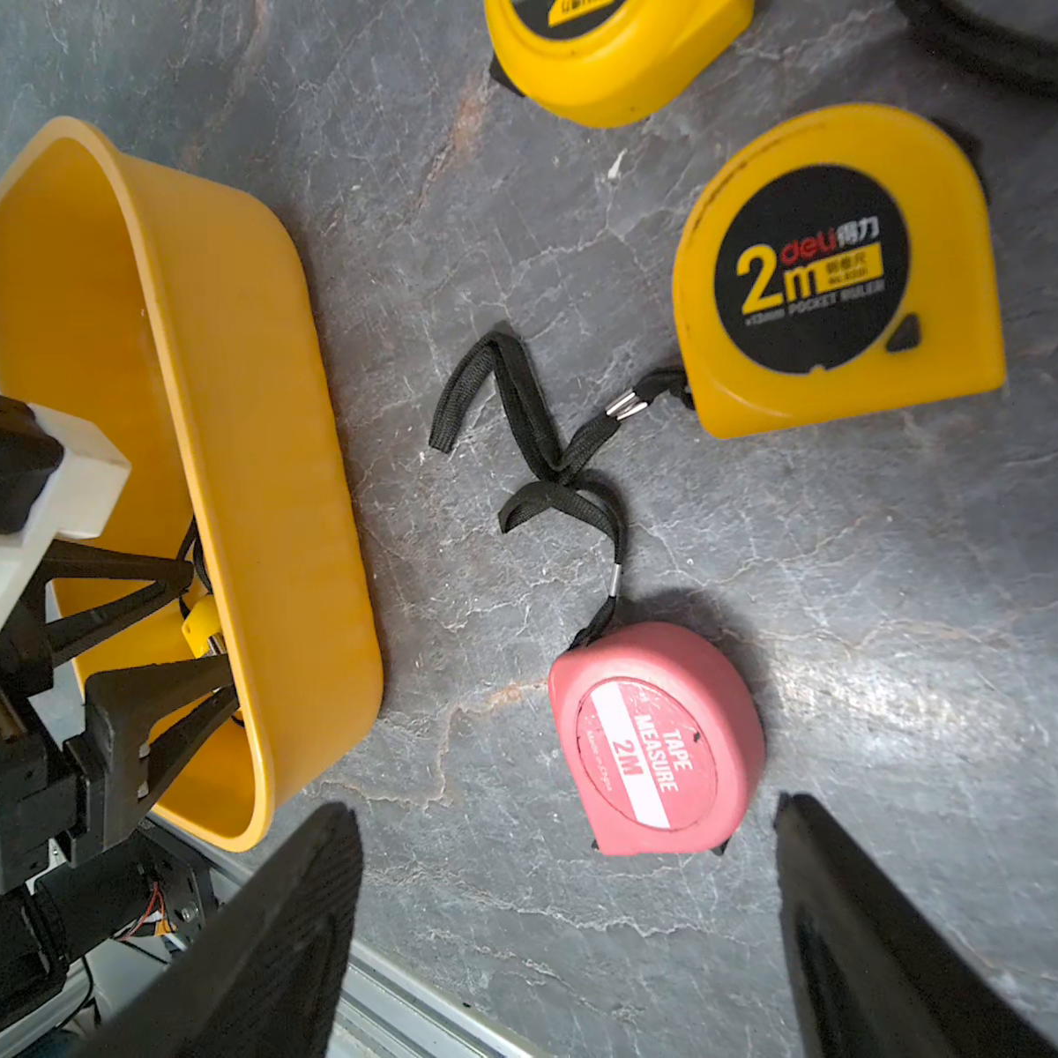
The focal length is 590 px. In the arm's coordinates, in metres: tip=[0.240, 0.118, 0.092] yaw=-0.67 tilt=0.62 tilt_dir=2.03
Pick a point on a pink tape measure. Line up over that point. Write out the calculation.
Pink tape measure: at (659, 729)
Going straight down, the gripper lands at: (724, 659)
Error right in the picture ≈ -0.014 m
Error up in the picture ≈ -0.018 m
Picture right, in the arm's axes = (cos(yaw), sin(yaw)) = (cos(-0.67), sin(-0.67)) = (0.784, -0.621)
Picture up, in the arm's axes = (-sin(yaw), cos(yaw)) = (0.621, 0.784)
Move = error right × picture right + error up × picture up = -0.014 × (0.784, -0.621) + (-0.018) × (0.621, 0.784) = (-0.022, -0.005) m
New position = tip + move = (0.240, 0.118) + (-0.022, -0.005) = (0.218, 0.113) m
Length of the move = √((-0.022)² + (-0.005)²) = 0.023 m
Lined up to begin with (within 0.02 m)? 0.023 ≥ 0.02, so no
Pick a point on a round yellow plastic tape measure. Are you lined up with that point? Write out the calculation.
Round yellow plastic tape measure: at (835, 270)
Going straight down, the gripper lands at: (724, 659)
Error right in the picture ≈ 0.023 m
Error up in the picture ≈ 0.088 m
Picture right, in the arm's axes = (cos(yaw), sin(yaw)) = (cos(-0.67), sin(-0.67)) = (0.784, -0.621)
Picture up, in the arm's axes = (-sin(yaw), cos(yaw)) = (0.621, 0.784)
Move = error right × picture right + error up × picture up = 0.023 × (0.784, -0.621) + 0.088 × (0.621, 0.784) = (0.073, 0.055) m
New position = tip + move = (0.240, 0.118) + (0.073, 0.055) = (0.313, 0.173) m
Length of the move = √(0.073² + 0.055²) = 0.091 m
Lined up (within 0.02 m)? 0.091 ≥ 0.02, so no
